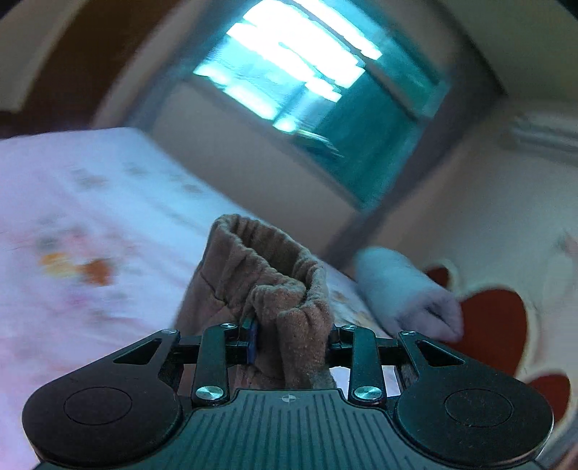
**Question:** Depth of the spot at x=445, y=316 from the viewer?
A: 0.78 metres
B: 0.54 metres
C: 0.38 metres
D: 1.11 metres
**Answer:** D: 1.11 metres

**Question:** If I'm looking through this camera, how far away is the spot at x=503, y=153?
A: 1.52 metres
B: 2.90 metres
C: 0.79 metres
**Answer:** A: 1.52 metres

**Question:** Is it the spot at x=100, y=120 or the spot at x=86, y=281 that's farther from the camera?
A: the spot at x=100, y=120
B: the spot at x=86, y=281
**Answer:** A: the spot at x=100, y=120

